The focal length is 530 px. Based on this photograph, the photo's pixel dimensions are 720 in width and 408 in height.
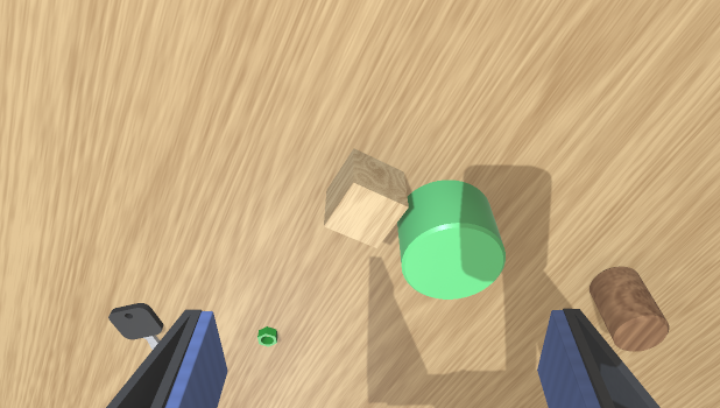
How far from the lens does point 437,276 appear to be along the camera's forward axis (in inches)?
8.79

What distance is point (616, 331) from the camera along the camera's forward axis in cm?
24.5

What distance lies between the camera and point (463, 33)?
0.191m

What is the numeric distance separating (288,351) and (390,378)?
65mm

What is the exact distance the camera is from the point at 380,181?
21.3 cm

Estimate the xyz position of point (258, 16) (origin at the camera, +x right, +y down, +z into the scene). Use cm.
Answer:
(-3.6, -6.7, 18.8)

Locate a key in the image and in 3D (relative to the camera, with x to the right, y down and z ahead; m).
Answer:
[138, 322], at (-0.115, 0.061, 0.282)

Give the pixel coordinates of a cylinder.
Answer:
(450,240)

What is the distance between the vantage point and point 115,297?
0.276 m

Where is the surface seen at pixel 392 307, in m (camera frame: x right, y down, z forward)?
(0.017, 0.054, 0.282)

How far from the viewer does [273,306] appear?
0.281m

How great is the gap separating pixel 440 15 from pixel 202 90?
0.096m

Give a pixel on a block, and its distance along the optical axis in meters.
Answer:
[365, 198], 0.207 meters

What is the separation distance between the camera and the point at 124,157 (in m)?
0.224

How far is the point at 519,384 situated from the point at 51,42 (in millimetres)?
300

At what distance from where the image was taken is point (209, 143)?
0.220 meters
